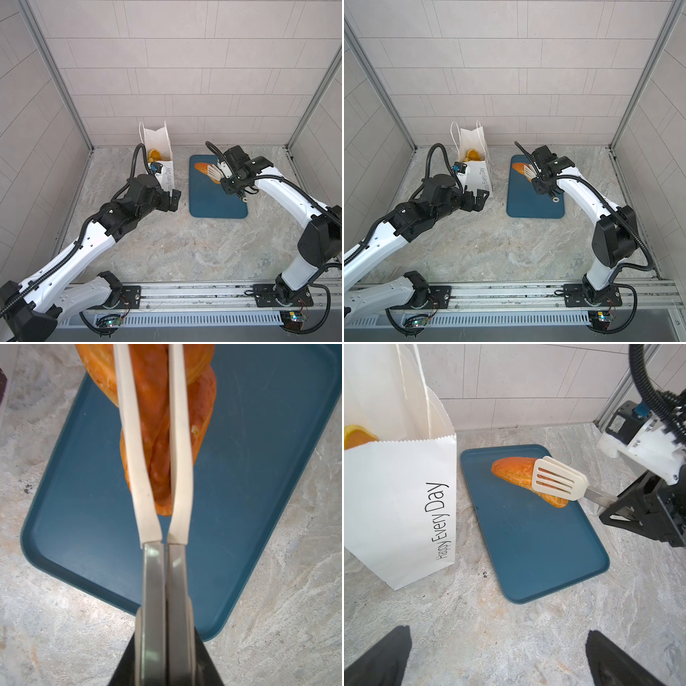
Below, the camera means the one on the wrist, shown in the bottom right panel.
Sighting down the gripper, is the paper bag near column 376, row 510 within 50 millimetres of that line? no
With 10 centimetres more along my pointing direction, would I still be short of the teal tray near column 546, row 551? yes
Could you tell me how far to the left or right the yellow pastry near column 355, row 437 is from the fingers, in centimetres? 20.0 to the left
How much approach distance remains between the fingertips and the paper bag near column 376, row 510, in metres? 0.093
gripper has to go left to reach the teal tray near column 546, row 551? no
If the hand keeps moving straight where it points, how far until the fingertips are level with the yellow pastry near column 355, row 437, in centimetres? 23.5
